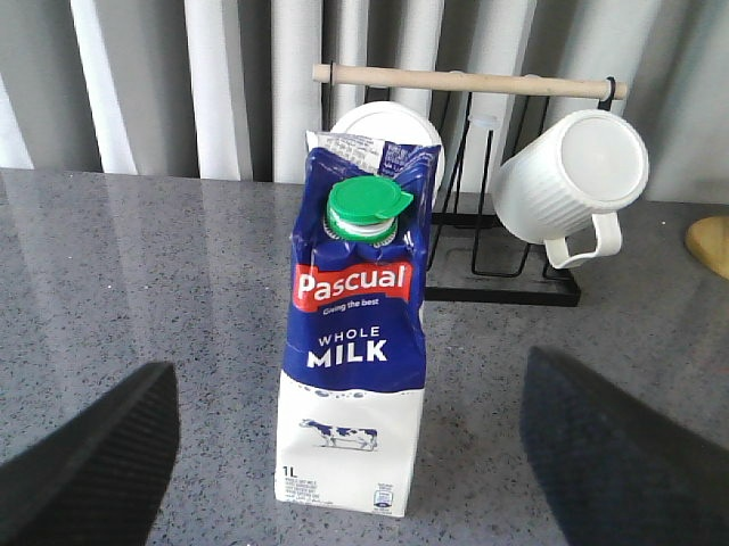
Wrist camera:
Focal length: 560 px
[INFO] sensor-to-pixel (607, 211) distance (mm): 383
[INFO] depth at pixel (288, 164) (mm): 620
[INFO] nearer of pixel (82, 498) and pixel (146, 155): pixel (82, 498)
